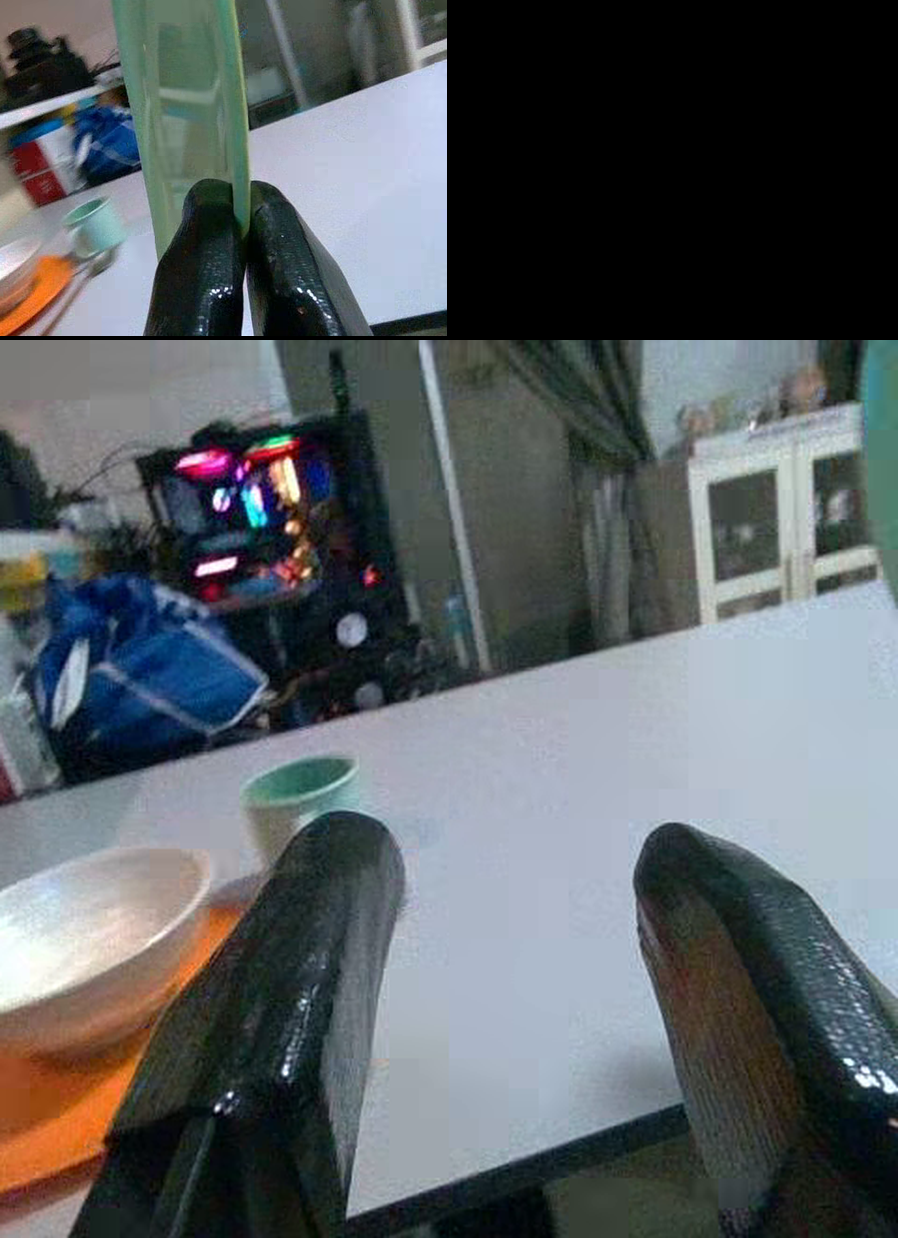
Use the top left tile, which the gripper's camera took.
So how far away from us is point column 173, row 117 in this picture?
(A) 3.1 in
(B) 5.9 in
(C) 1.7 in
B

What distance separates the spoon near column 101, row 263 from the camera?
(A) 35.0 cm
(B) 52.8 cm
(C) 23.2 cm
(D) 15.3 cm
B

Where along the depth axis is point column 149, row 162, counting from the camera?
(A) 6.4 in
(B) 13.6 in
A

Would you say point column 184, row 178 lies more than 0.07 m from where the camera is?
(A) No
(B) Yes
B

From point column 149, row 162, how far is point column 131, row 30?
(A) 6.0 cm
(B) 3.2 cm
A

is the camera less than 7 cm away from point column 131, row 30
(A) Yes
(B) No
B

